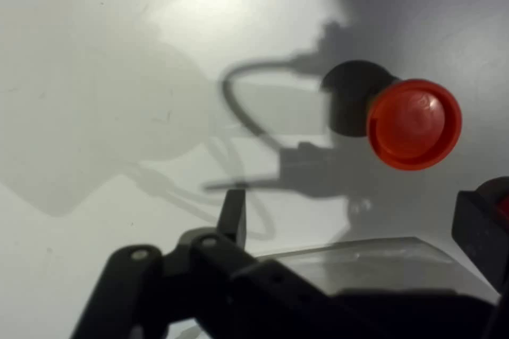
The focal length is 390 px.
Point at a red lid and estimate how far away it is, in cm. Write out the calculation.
Pixel: (414, 120)
Endpoints: (370, 140), (459, 107)
Size in the image = √((459 − 370)² + (140 − 107)²) = 95 px
Real size ≈ 5.0 cm
Distance from the camera = focal length × real size ÷ size in the image = 390 × 5.0 ÷ 95 = 20.5 cm
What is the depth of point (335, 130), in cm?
27.5
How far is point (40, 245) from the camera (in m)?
0.319
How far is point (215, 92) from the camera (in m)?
0.271
